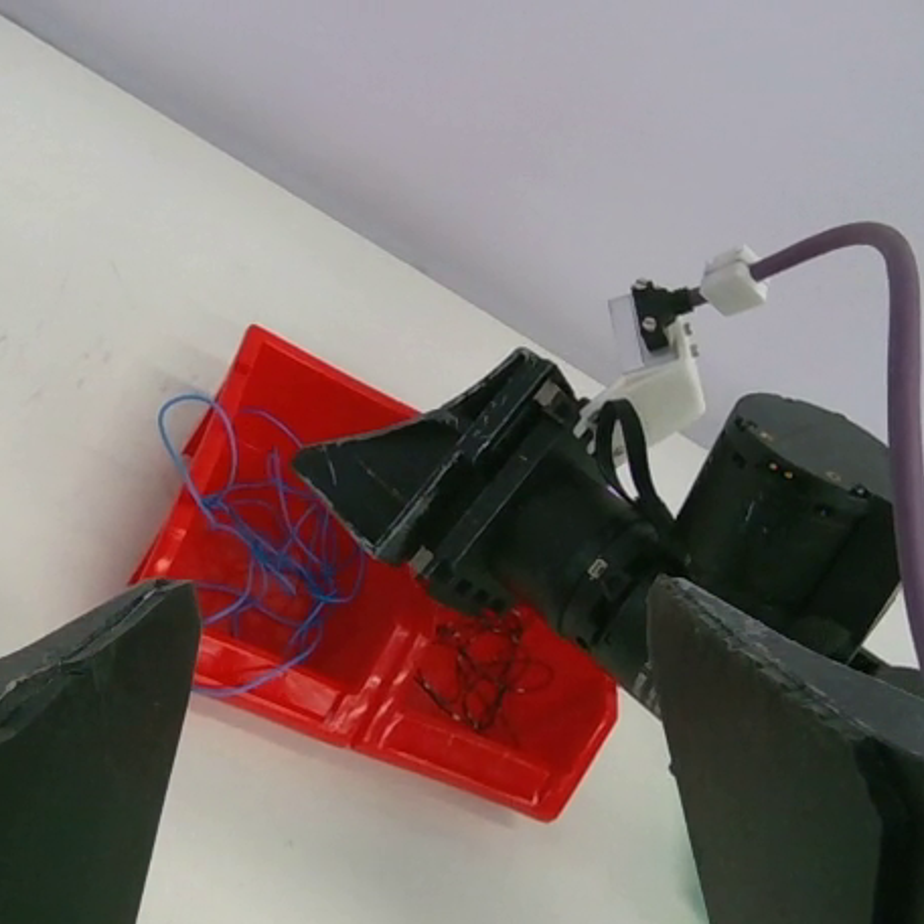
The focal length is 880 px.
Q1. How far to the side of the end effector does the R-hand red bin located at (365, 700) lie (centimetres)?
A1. left: 2.9

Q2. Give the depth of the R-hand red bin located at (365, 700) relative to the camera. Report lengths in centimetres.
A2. 40.8

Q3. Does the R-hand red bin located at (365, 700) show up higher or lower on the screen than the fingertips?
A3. lower

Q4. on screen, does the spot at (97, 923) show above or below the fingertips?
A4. below

